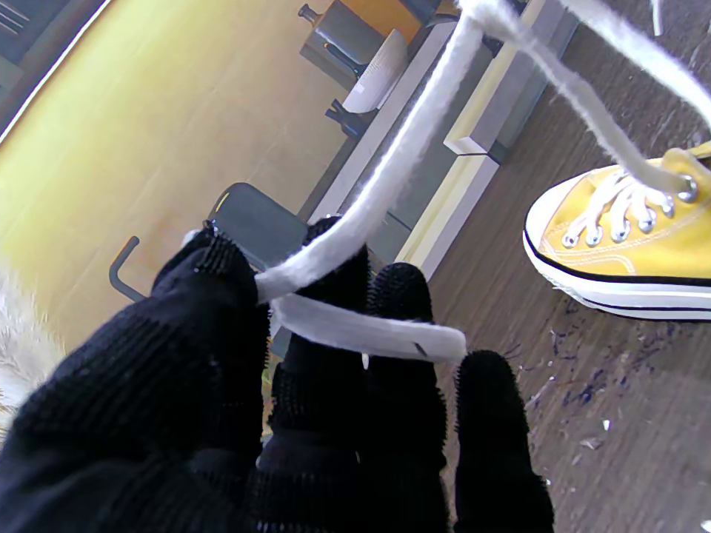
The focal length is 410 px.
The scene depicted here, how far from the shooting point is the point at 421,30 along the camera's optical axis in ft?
2.011

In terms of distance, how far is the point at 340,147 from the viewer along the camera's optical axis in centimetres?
55.2

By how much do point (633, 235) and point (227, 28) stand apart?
52.7 cm

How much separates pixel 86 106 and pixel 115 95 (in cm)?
3.7

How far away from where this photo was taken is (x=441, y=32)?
622 mm

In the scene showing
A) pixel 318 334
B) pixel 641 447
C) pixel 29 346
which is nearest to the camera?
pixel 318 334

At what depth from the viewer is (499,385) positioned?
4.54 inches

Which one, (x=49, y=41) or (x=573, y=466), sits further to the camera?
(x=49, y=41)

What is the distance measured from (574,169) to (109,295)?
0.500 m

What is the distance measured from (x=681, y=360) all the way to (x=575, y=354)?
0.170 feet

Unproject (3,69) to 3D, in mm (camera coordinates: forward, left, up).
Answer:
(446, 423, 238)

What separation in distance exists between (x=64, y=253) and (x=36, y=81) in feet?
0.702

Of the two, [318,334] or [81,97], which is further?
[81,97]

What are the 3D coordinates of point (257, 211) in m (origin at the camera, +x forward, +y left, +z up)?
(0.508, 0.126, 0.070)

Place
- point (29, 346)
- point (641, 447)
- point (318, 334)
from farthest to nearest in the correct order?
point (29, 346)
point (641, 447)
point (318, 334)

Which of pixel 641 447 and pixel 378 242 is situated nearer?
pixel 641 447

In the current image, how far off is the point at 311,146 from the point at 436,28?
0.882 feet

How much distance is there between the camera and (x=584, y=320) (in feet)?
0.798

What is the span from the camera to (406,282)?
11.6 centimetres

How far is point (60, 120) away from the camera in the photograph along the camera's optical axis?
1.502 feet

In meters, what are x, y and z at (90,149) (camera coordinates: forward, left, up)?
(0.464, 0.323, 0.144)

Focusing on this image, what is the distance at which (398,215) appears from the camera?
22.80 inches

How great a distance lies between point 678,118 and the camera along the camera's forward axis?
0.969 feet
